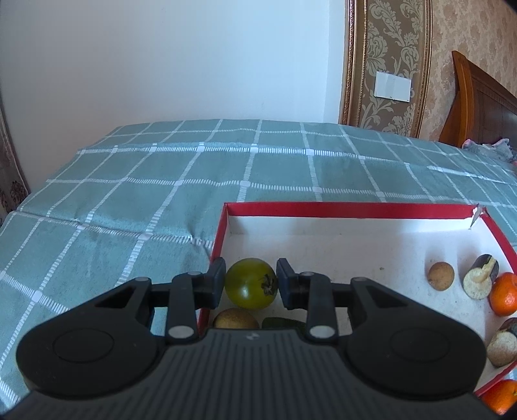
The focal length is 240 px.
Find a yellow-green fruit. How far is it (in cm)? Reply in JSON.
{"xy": [250, 282], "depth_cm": 13.3}
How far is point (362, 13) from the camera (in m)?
0.489
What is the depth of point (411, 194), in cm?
28.5
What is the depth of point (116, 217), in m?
0.244
